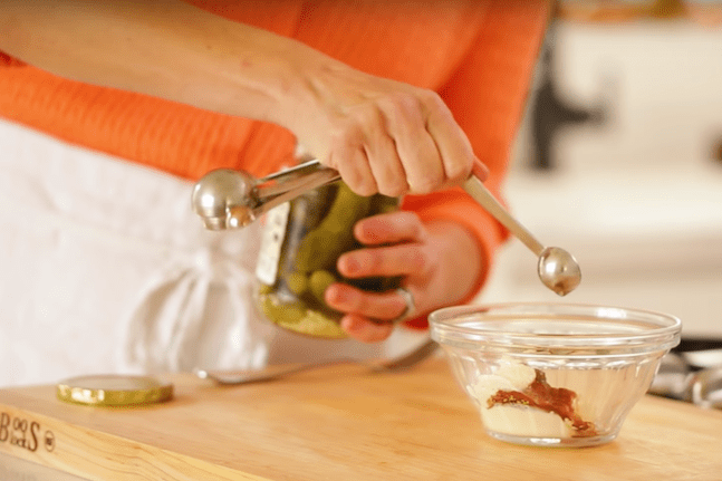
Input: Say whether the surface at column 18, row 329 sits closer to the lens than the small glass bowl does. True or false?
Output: False.
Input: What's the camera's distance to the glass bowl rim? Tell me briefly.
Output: 87.7 centimeters from the camera.
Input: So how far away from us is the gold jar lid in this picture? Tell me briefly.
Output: 97.9 centimeters.
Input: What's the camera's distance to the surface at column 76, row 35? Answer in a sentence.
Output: I'd estimate 94.3 centimeters.
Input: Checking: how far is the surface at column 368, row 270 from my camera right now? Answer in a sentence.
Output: I'd say 102.6 centimeters.
